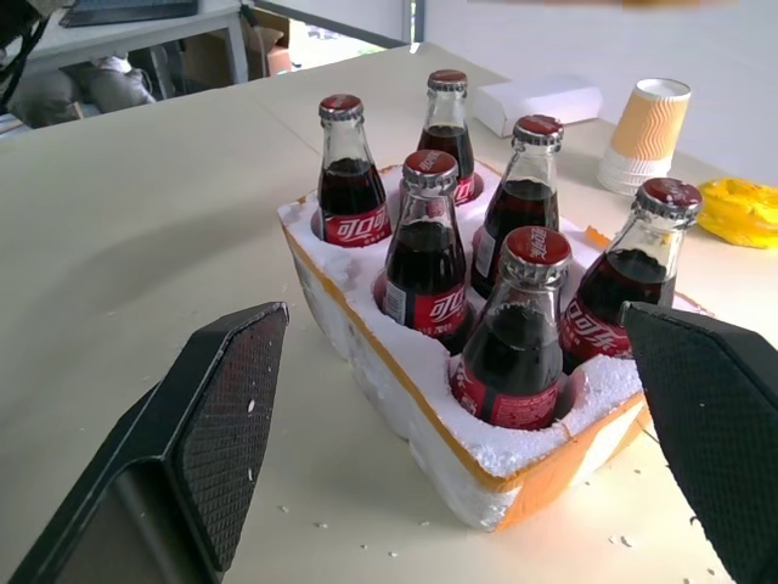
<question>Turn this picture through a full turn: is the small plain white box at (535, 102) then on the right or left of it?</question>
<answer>Right</answer>
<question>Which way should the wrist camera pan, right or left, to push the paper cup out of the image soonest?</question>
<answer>Left</answer>
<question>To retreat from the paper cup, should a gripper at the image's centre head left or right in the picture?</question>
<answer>Left</answer>
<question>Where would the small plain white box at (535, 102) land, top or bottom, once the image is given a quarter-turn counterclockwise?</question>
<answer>Top</answer>
